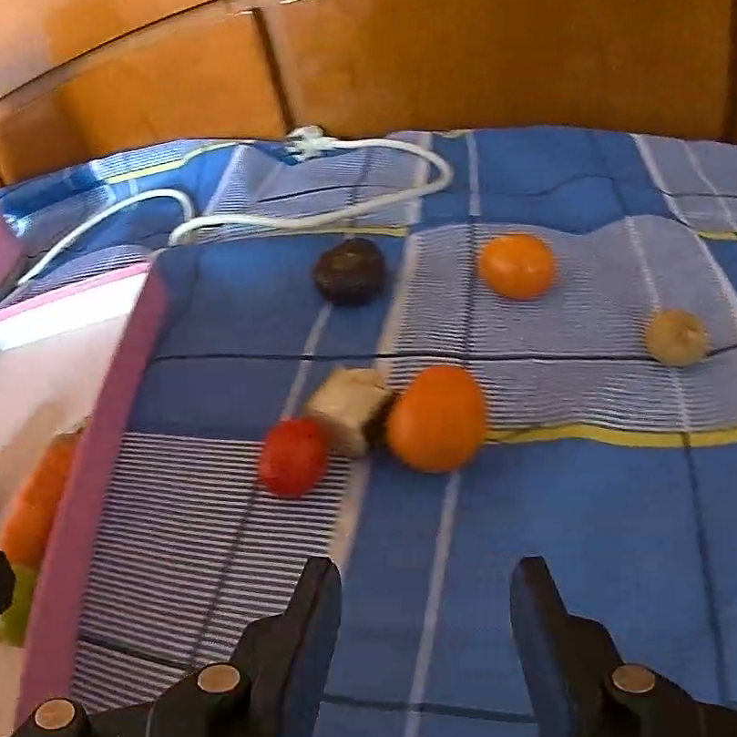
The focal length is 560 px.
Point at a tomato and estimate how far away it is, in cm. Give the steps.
Pixel: (291, 458)
Edge pixels: (286, 497), (299, 418)
Apparent size = √((299 - 286)² + (497 - 418)²) = 80 px
Real size ≈ 3.0 cm
Depth = focal length · real size / apparent size = 560 · 3.0 / 80 = 21.0 cm
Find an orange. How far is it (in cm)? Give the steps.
Pixel: (438, 416)
Edge pixels: (404, 462), (475, 380)
Apparent size = √((475 - 404)² + (462 - 380)²) = 108 px
Real size ≈ 3.8 cm
Depth = focal length · real size / apparent size = 560 · 3.8 / 108 = 19.7 cm
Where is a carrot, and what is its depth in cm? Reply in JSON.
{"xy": [34, 511], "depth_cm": 18.7}
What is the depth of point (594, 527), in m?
0.186
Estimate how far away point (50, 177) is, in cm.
44.6
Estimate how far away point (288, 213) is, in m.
0.345
